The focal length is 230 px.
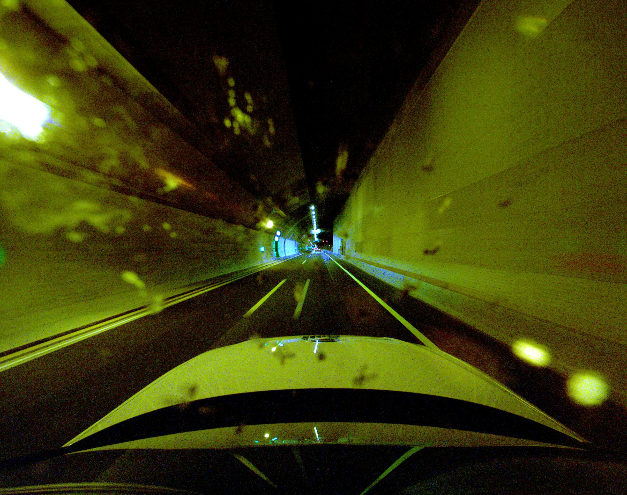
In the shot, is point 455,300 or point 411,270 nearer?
point 455,300

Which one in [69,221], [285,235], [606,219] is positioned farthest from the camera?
[285,235]

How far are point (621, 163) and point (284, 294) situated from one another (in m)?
7.24

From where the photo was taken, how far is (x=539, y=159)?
3.97m

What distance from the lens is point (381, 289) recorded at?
840 centimetres

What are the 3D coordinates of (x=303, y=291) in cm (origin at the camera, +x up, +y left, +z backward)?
(-156, 51, -812)

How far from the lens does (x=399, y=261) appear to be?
10854 millimetres

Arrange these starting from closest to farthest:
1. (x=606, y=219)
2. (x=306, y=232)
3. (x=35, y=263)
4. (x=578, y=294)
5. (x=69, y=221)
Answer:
(x=606, y=219)
(x=578, y=294)
(x=35, y=263)
(x=69, y=221)
(x=306, y=232)

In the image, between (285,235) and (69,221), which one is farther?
(285,235)

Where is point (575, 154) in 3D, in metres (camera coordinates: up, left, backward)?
(1.32, -3.75, -3.41)

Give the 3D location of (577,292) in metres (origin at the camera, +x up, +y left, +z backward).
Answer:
(-0.66, -3.72, -3.36)

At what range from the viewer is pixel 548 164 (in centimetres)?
381

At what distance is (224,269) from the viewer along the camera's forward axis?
13.5 m

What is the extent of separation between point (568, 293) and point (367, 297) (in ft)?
14.1

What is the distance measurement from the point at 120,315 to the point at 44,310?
1.22 meters

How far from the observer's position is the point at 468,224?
5.85m

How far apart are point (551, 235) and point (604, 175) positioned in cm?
100

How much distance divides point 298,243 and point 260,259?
47.8 meters

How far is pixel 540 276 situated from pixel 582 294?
662 mm

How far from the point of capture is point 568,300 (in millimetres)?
3479

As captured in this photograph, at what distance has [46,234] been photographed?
4.89 meters

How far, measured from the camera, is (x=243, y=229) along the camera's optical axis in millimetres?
17158

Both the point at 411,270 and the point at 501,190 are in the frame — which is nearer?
the point at 501,190
